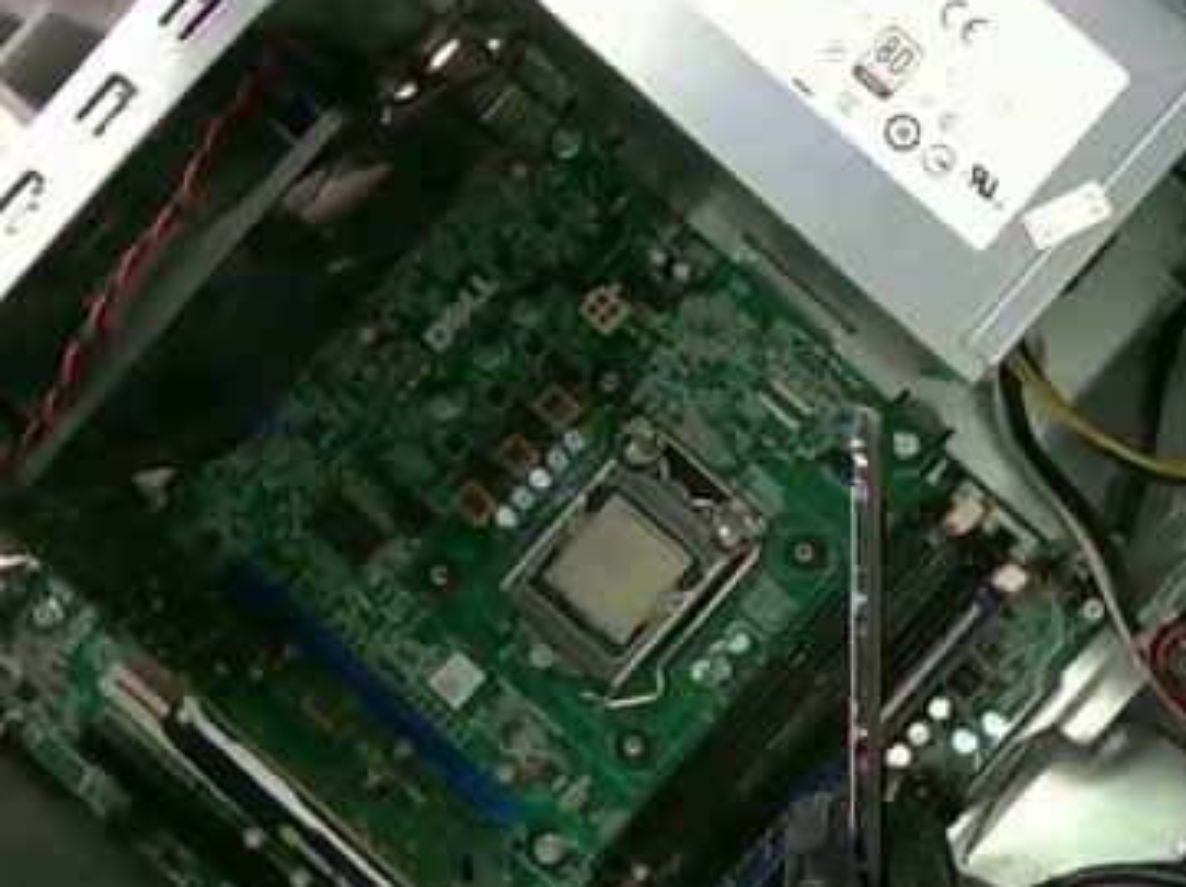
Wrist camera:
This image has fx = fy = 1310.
Does the CPU socket at (652, 543) measure less than 1in from side to side? Answer yes or no.
Answer:
no
Estimate the camera's range to the CPU socket at (652, 543). Answer in inches. A rough figure will do.
Answer:
15in
